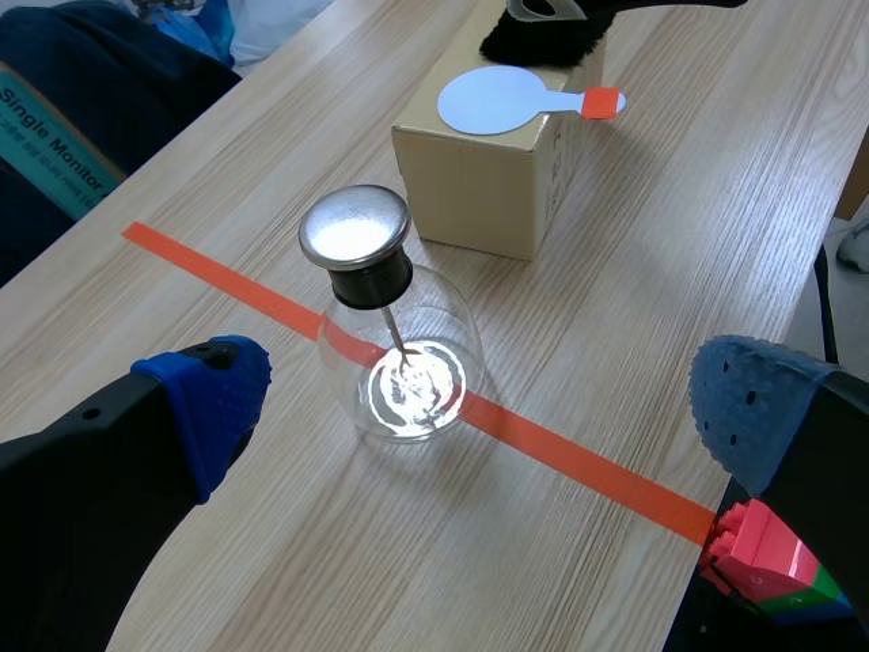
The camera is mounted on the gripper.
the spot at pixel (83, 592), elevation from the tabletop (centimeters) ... 25.1
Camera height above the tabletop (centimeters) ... 31.5
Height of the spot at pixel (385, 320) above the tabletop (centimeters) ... 10.0
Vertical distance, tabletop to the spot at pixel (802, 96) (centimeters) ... 0.0
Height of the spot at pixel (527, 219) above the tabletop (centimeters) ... 4.3
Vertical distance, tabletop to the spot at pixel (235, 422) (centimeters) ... 23.3
